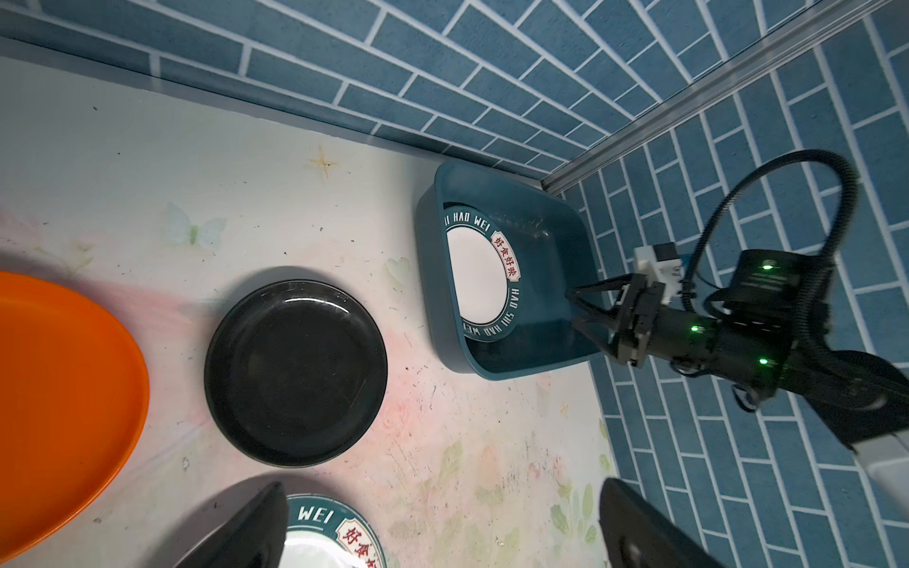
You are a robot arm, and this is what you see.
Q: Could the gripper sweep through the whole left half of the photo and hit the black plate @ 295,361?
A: Yes.
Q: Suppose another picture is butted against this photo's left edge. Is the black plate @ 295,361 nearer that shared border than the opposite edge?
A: Yes.
